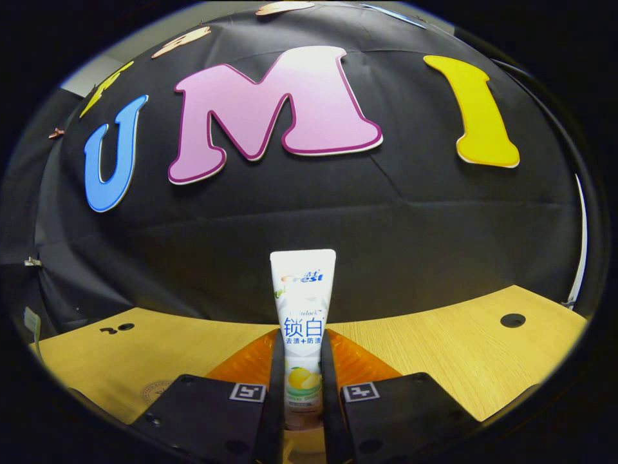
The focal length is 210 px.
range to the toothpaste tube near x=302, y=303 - 0.121 m.
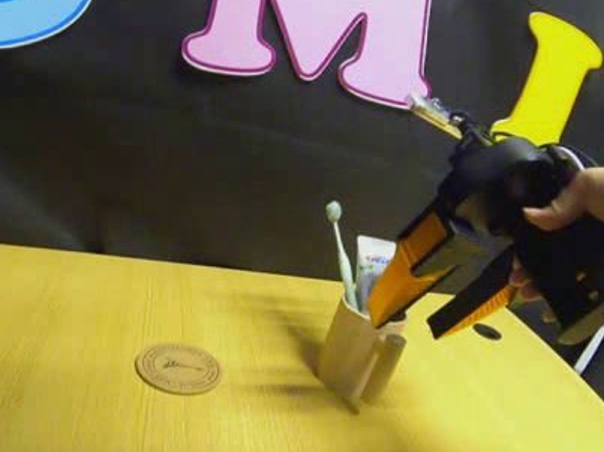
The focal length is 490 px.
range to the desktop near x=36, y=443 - 0.294 m.
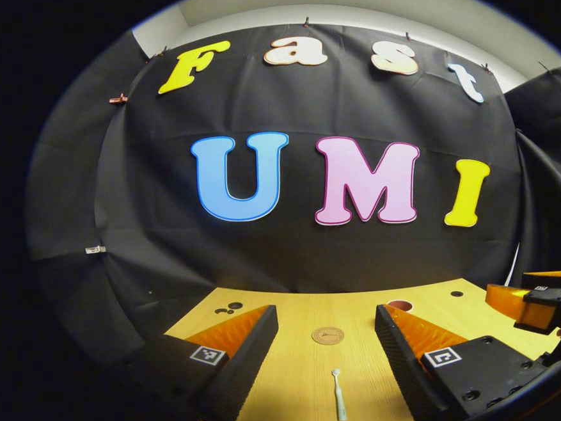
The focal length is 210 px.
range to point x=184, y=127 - 0.634 m.
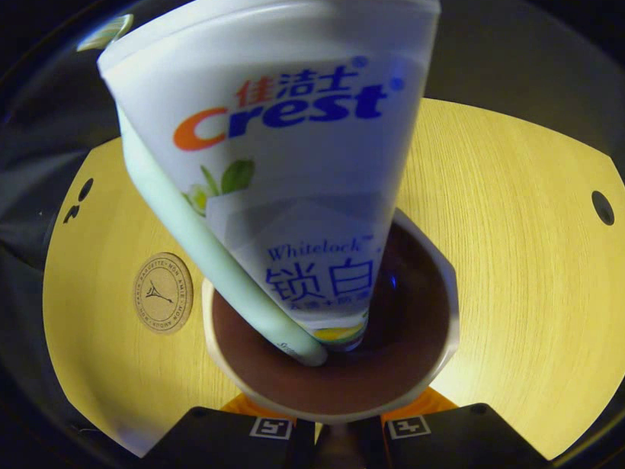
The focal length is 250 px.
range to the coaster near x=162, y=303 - 0.206 m.
